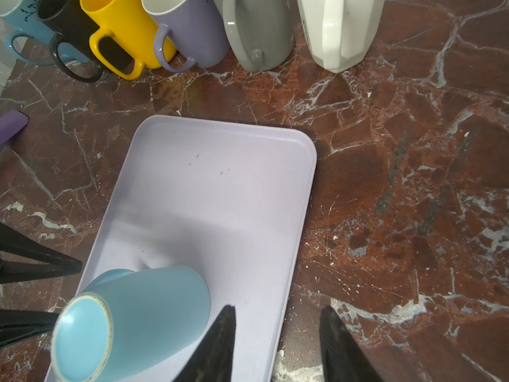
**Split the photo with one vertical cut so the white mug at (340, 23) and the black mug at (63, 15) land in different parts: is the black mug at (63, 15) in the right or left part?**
left

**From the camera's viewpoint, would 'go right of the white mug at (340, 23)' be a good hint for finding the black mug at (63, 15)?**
no

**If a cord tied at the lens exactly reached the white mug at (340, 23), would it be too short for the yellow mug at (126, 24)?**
yes

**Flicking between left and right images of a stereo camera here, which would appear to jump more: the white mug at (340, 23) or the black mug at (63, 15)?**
the white mug

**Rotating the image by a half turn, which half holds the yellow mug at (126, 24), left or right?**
right

